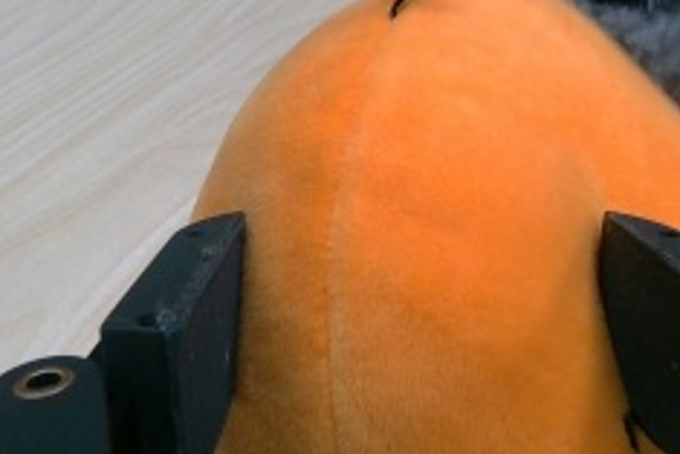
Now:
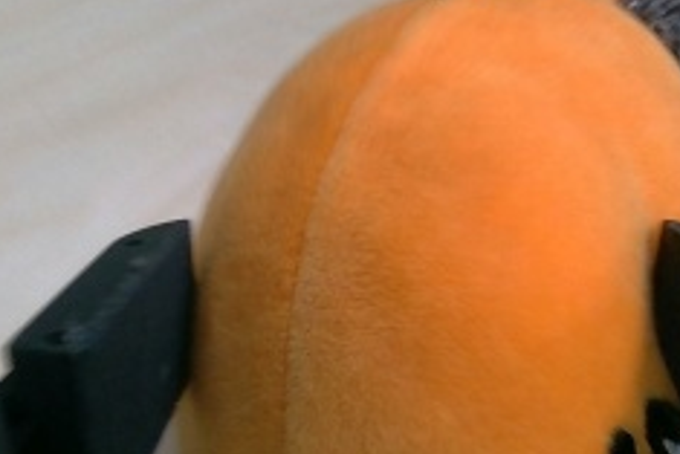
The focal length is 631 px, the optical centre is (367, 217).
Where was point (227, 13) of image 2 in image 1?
[171, 94]
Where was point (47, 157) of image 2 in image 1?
[7, 270]
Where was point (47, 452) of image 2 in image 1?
on the gripper
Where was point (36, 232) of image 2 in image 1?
out of view
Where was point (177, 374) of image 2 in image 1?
on the gripper
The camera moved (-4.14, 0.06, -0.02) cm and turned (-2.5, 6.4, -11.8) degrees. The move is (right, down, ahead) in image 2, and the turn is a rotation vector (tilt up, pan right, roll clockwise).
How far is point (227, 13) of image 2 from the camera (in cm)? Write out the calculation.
Match in image 1: (171, 94)
Lens distortion: small
With the camera's turn undone = (171, 94) rotated by (2.5, -6.4, 11.8) degrees = (123, 13)
Shift in x = 123 - 227 = -104 px
Pixels from centre = 123 - 367 = -244 px
Depth = (focal length * move right - pixels from centre * move ahead) / shift = (631 * (-4.14) - (-244) * (-0.02)) / (-104) = (-2612.34 - 4.88) / (-104) = -2617.22 / (-104) = 25.2 cm
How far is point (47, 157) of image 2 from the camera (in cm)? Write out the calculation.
Match in image 1: (7, 270)
Lens distortion: small
With the camera's turn undone = (7, 270) rotated by (2.5, -6.4, 11.8) degrees = (-93, 158)
Shift in x = -93 - 47 = -140 px
Pixels from centre = -93 - 367 = -460 px
Depth = (focal length * move right - pixels from centre * move ahead) / shift = (631 * (-4.14) - (-460) * (-0.02)) / (-140) = (-2612.34 - 9.2) / (-140) = -2621.54 / (-140) = 18.7 cm
